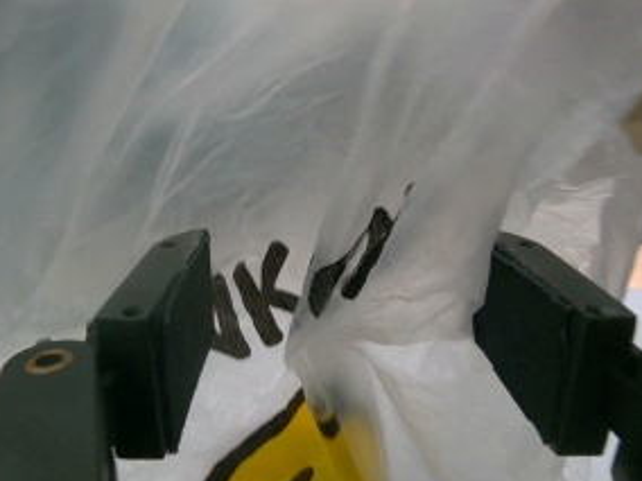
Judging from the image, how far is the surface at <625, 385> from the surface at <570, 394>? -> 8 millimetres
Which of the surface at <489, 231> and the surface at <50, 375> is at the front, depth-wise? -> the surface at <50, 375>
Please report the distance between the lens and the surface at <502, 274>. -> 99 millimetres
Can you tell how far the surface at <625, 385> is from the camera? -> 73 millimetres
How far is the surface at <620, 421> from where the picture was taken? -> 75 millimetres
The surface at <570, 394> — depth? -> 78 millimetres
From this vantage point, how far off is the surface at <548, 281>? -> 86 millimetres
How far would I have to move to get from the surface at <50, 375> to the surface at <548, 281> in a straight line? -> 80 millimetres
